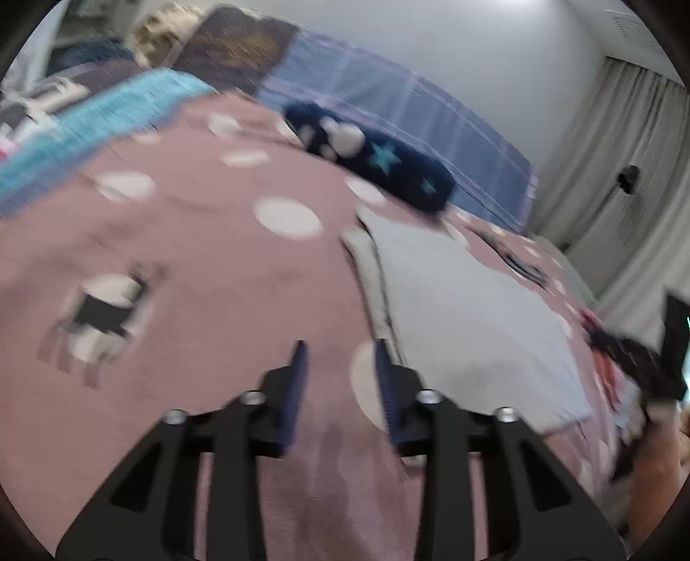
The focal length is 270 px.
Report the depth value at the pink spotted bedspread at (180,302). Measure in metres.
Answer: About 0.14 m.
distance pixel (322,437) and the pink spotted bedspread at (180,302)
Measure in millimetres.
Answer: Straight line: 116 mm.
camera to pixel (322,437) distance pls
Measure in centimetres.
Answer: The camera is 12 cm from pixel (322,437).
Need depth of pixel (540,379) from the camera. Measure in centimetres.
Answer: It's about 24 cm away.
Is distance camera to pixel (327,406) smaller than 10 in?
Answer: yes
